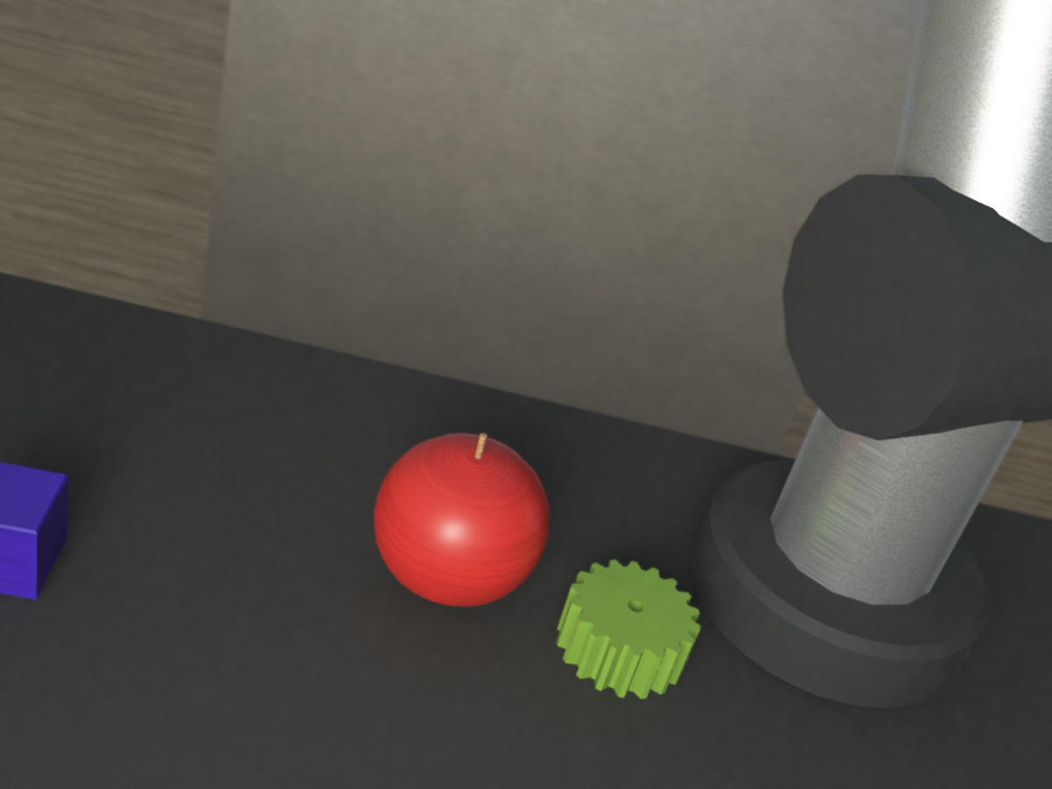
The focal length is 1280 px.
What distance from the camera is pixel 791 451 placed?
6.191 ft

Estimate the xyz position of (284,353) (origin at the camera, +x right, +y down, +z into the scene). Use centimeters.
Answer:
(-11.6, -2.0, 61.4)

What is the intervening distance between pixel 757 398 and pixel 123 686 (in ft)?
4.605

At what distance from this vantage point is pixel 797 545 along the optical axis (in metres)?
0.510

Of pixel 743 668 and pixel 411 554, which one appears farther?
pixel 743 668

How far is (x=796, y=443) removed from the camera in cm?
191.0

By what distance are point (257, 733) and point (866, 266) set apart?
262 mm

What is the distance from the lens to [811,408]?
1.999 m

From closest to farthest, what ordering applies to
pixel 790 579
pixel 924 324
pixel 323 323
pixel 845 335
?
pixel 924 324 < pixel 845 335 < pixel 790 579 < pixel 323 323

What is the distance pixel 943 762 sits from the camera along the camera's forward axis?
491mm

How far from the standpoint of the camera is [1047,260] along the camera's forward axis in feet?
1.378

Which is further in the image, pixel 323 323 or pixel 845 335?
pixel 323 323

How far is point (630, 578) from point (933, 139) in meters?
0.198

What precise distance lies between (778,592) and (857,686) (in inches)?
1.85

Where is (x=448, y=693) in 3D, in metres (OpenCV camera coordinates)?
(-0.028, 0.109, 0.463)

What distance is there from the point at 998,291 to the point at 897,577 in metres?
0.136

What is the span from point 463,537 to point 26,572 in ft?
0.503

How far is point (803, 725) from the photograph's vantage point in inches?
19.29

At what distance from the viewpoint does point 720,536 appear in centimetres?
52.0

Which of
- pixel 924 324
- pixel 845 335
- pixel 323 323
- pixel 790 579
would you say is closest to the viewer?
pixel 924 324

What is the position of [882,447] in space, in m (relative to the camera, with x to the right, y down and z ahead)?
(0.131, 0.019, 0.469)

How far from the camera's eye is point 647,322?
170.6 cm

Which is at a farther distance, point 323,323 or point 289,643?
point 323,323
